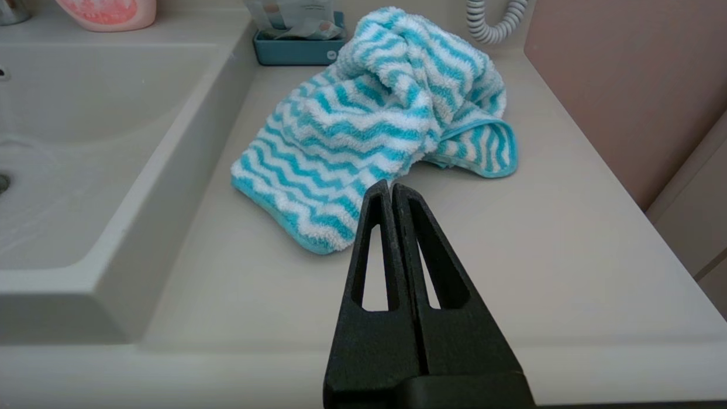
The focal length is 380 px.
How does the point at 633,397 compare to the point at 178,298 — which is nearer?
the point at 633,397

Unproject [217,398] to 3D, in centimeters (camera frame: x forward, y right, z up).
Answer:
(20.1, -7.8, -10.4)

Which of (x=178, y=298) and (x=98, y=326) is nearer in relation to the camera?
(x=98, y=326)

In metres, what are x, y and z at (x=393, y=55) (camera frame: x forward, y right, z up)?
(0.276, 0.022, 0.109)

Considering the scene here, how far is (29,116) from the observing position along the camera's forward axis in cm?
44.5

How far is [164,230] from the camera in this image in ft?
0.875

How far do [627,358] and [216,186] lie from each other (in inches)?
12.83

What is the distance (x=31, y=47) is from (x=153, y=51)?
0.438 feet

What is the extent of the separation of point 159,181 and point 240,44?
0.724 ft

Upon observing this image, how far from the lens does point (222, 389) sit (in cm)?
20.3

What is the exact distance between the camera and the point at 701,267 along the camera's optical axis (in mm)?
606

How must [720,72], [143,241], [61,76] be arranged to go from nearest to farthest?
[143,241] → [61,76] → [720,72]

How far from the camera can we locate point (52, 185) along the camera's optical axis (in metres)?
0.405

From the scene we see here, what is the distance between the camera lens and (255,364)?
0.213 m

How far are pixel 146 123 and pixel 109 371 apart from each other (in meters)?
0.313

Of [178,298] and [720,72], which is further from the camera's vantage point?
[720,72]

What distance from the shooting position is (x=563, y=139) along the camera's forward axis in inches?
14.74

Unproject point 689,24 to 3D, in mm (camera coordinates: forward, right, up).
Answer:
(469, 409, 226)

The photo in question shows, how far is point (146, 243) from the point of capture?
245 mm

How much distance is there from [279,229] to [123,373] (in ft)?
0.437

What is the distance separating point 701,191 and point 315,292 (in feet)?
2.086

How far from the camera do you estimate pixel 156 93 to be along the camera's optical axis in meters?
0.422

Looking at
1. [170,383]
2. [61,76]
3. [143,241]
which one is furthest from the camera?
[61,76]
